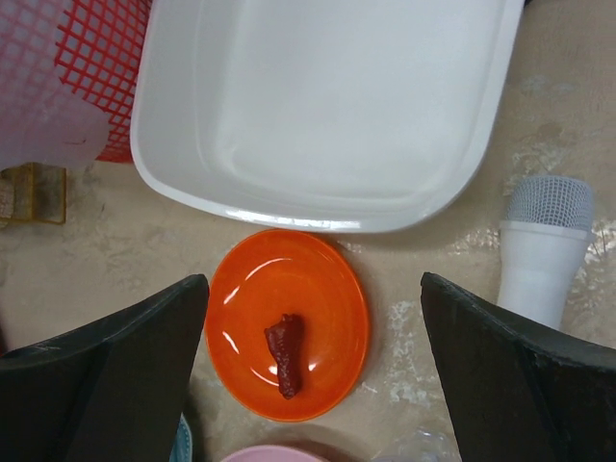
> is the orange plate near 279,271 more right than the gripper fingers
no
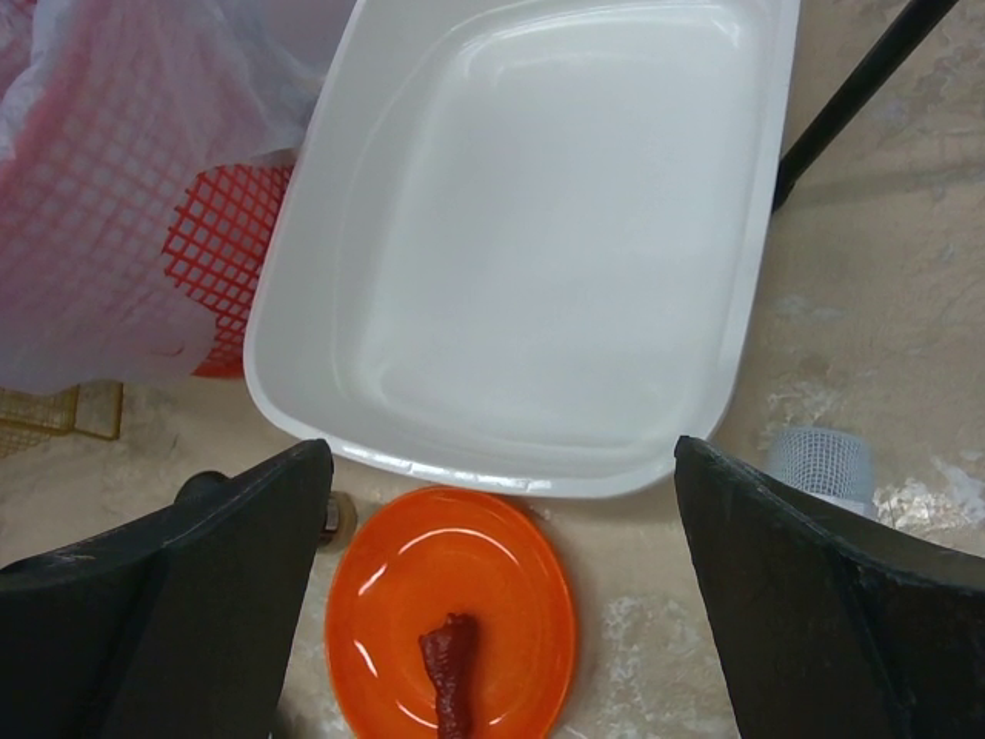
> is the orange plate near 447,550 more right than the gripper fingers
no
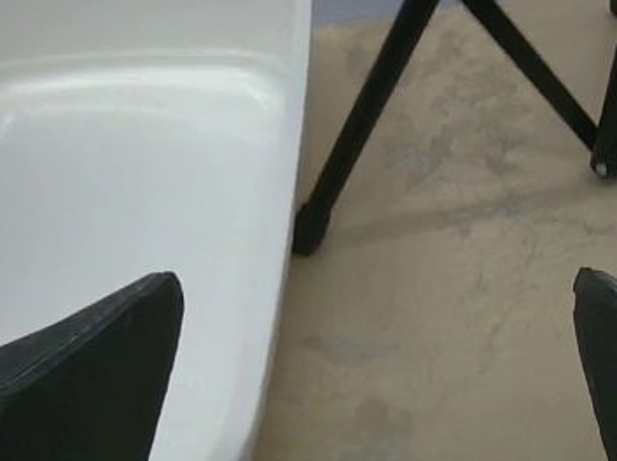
> is the white tub near 44,128 more right than the gripper fingers
no
